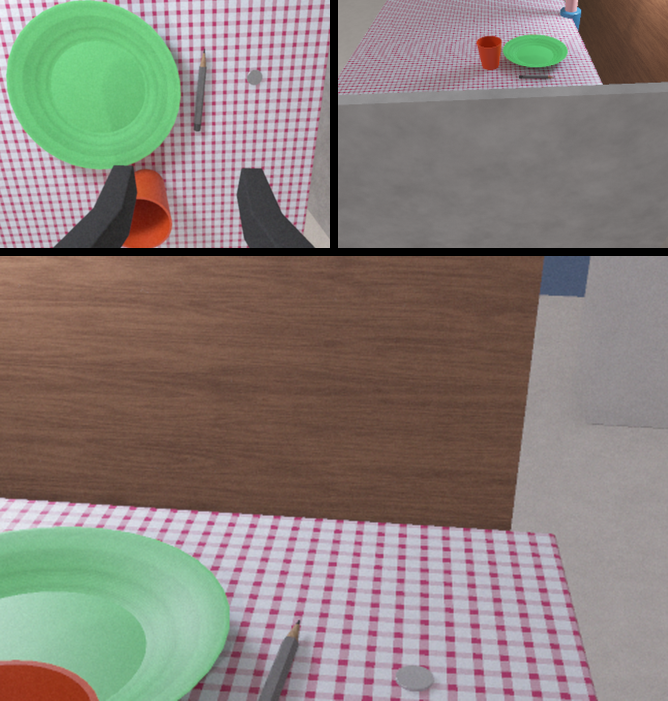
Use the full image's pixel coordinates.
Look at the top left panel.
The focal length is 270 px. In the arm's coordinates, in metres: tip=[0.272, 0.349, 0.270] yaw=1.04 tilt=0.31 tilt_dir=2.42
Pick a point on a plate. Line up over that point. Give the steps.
Plate: pixel (93, 84)
Spot straight below the gripper: (175, 67)
Offset right in the image ~ -0.113 m
Offset up in the image ~ -0.026 m
Image right, in the arm's axes = (cos(yaw), sin(yaw)) = (cos(1.04), sin(1.04)) = (0.506, 0.862)
Image up, in the arm's axes = (-sin(yaw), cos(yaw)) = (-0.862, 0.506)
Move = offset right * image right + offset up * image up = -0.113 * (0.506, 0.862) + (-0.026) * (-0.862, 0.506) = (-0.035, -0.111) m
New position = tip + move = (0.272, 0.349) + (-0.035, -0.111) = (0.237, 0.238) m
Distance to move = sqrt((-0.035)**2 + (-0.111)**2) = 0.116 m
Lined up before the move (within 0.02 m)? 0.116 >= 0.02, so no
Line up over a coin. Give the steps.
Coin: pixel (254, 77)
Spot straight below the gripper: (175, 67)
Offset right in the image ~ 0.111 m
Offset up in the image ~ -0.017 m
Image right, in the arm's axes = (cos(yaw), sin(yaw)) = (cos(1.04), sin(1.04)) = (0.506, 0.862)
Image up, in the arm's axes = (-sin(yaw), cos(yaw)) = (-0.862, 0.506)
Move = offset right * image right + offset up * image up = 0.111 * (0.506, 0.862) + (-0.017) * (-0.862, 0.506) = (0.071, 0.087) m
New position = tip + move = (0.272, 0.349) + (0.071, 0.087) = (0.343, 0.436) m
Distance to move = sqrt(0.071**2 + 0.087**2) = 0.112 m
Lined up before the move (within 0.02 m)? 0.112 >= 0.02, so no
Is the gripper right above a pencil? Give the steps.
Pencil: pixel (200, 93)
Spot straight below the gripper: (175, 67)
Offset right in the image ~ 0.035 m
Offset up in the image ~ -0.038 m
Image right, in the arm's axes = (cos(yaw), sin(yaw)) = (cos(1.04), sin(1.04)) = (0.506, 0.862)
Image up, in the arm's axes = (-sin(yaw), cos(yaw)) = (-0.862, 0.506)
Move = offset right * image right + offset up * image up = 0.035 * (0.506, 0.862) + (-0.038) * (-0.862, 0.506) = (0.050, 0.011) m
New position = tip + move = (0.272, 0.349) + (0.050, 0.011) = (0.322, 0.360) m
Distance to move = sqrt(0.050**2 + 0.011**2) = 0.051 m
Lined up (within 0.02 m)? 0.051 >= 0.02, so no
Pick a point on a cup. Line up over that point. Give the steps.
Cup: pixel (149, 213)
Spot straight below the gripper: (175, 67)
Offset right in the image ~ -0.039 m
Offset up in the image ~ -0.219 m
Image right, in the arm's axes = (cos(yaw), sin(yaw)) = (cos(1.04), sin(1.04)) = (0.506, 0.862)
Image up, in the arm's axes = (-sin(yaw), cos(yaw)) = (-0.862, 0.506)
Move = offset right * image right + offset up * image up = -0.039 * (0.506, 0.862) + (-0.219) * (-0.862, 0.506) = (0.169, -0.144) m
New position = tip + move = (0.272, 0.349) + (0.169, -0.144) = (0.441, 0.205) m
Distance to move = sqrt(0.169**2 + (-0.144)**2) = 0.222 m
Lined up before the move (within 0.02 m)? 0.222 >= 0.02, so no
